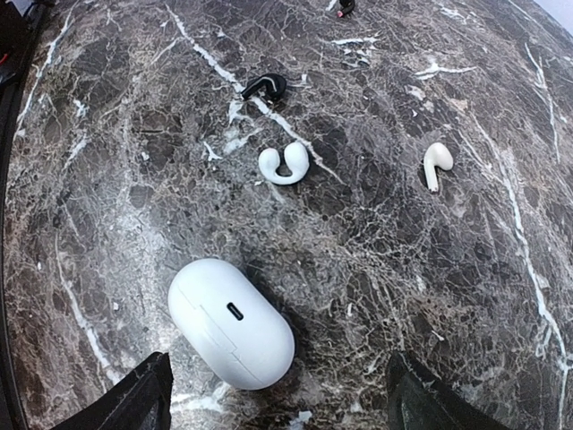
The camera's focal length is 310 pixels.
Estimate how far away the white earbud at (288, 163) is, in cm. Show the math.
Physical size ~ 2.6 cm
Endpoints: (261, 170), (308, 159)
Size in pixels = sqrt((308 - 261)**2 + (170 - 159)**2) = 48 px
Distance from the camera = focal length * physical size / size in pixels = 310 * 2.6 / 48 = 16.8 cm
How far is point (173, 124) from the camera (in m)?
0.194
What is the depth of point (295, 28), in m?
0.229
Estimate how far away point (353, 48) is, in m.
0.215
